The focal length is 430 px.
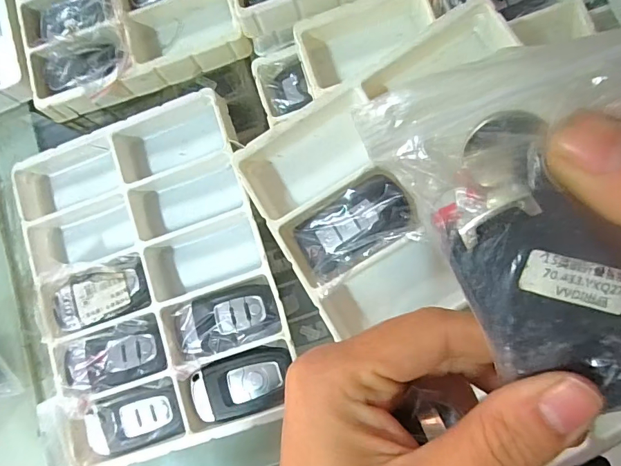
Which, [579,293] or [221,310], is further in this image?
[221,310]

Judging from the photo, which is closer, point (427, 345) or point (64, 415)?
point (427, 345)

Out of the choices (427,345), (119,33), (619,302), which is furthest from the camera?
(119,33)

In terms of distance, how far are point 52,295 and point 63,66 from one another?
17.9cm

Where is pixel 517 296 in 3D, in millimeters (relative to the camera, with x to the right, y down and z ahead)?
(50, 15, 103)

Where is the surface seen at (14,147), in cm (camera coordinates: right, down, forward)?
(-25.1, -7.3, 36.5)

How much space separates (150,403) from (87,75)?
0.837ft

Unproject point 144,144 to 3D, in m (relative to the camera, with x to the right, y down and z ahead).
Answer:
(-0.133, -0.071, 0.344)

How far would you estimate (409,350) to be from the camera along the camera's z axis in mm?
121

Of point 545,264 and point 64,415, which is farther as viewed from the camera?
point 64,415

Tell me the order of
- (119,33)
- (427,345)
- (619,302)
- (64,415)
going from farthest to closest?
1. (119,33)
2. (64,415)
3. (427,345)
4. (619,302)

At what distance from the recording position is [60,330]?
12.36 inches

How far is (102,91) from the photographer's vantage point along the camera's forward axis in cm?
32.9

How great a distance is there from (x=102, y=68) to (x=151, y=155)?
0.255 feet

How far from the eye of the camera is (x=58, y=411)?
0.992 ft

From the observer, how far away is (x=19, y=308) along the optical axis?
0.35 metres

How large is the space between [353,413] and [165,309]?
0.23 meters

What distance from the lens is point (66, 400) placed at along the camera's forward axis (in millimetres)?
303

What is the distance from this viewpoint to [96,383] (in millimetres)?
305

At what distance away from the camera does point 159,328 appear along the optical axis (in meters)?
0.30

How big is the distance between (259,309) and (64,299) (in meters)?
0.15

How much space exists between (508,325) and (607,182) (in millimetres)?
39

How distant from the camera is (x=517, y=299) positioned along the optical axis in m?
0.10
